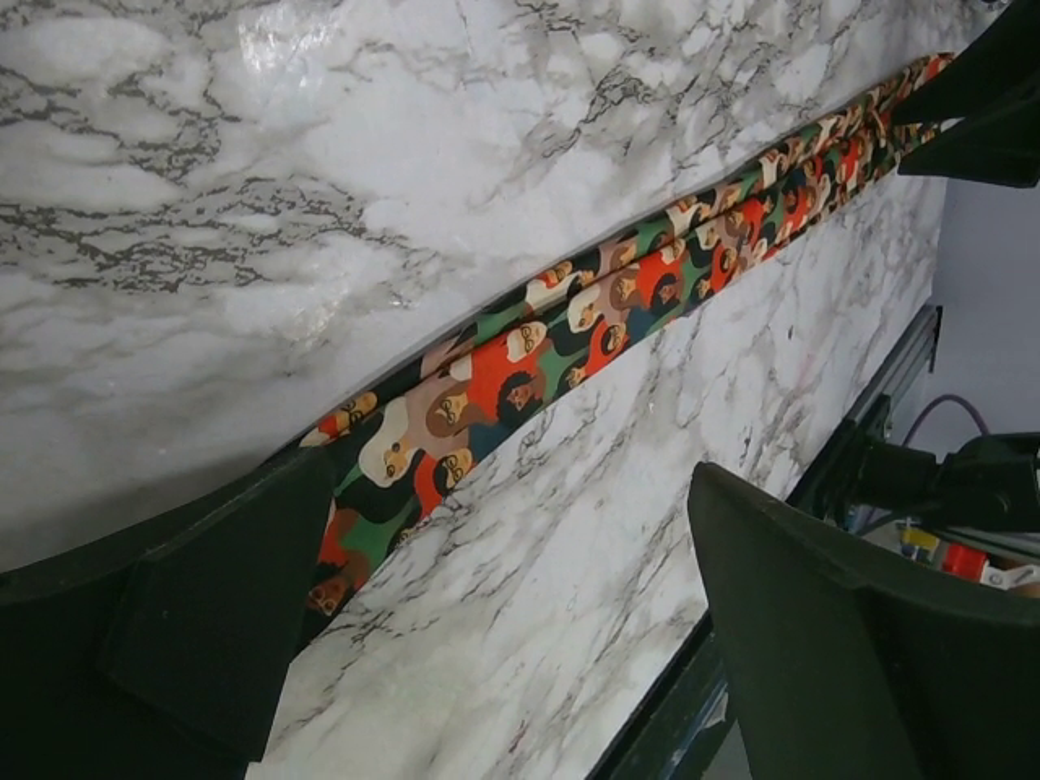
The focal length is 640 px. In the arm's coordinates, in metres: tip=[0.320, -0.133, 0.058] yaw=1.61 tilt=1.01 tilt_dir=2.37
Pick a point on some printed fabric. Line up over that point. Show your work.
Printed fabric: at (410, 437)
Going straight down, the gripper lands at: (406, 447)
Error right in the picture ~ 0.002 m
Error up in the picture ~ 0.002 m
Picture right, in the arm's axes = (cos(yaw), sin(yaw)) = (cos(1.61), sin(1.61)) = (-0.039, 0.999)
Picture up, in the arm's axes = (-sin(yaw), cos(yaw)) = (-0.999, -0.039)
Move = error right * picture right + error up * picture up = 0.002 * (-0.039, 0.999) + 0.002 * (-0.999, -0.039) = (-0.002, 0.002) m
New position = tip + move = (0.320, -0.133) + (-0.002, 0.002) = (0.318, -0.131) m
Length of the move = sqrt((-0.002)**2 + 0.002**2) = 0.003 m
Lined up to begin with (within 0.02 m)? 0.003 < 0.02, so yes
